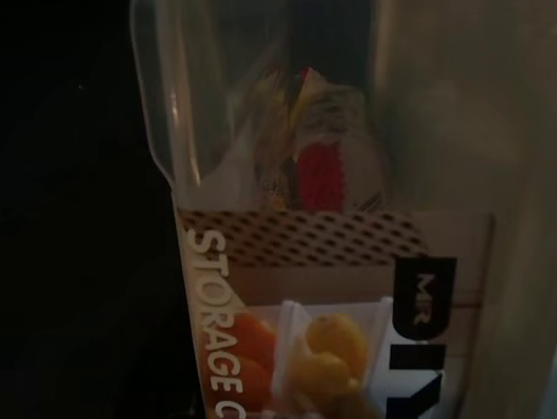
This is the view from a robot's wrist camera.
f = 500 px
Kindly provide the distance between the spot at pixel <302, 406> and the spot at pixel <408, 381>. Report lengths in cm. approx. 1.4cm
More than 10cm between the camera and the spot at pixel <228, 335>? no
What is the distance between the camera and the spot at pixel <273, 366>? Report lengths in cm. approx. 6.1cm
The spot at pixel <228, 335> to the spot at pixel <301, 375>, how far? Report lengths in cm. approx. 1.0cm
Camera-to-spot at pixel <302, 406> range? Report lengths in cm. approx. 6.2cm
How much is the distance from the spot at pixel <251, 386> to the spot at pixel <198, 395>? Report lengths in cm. approx. 0.8cm
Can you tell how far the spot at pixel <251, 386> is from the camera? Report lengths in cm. approx. 6.2cm
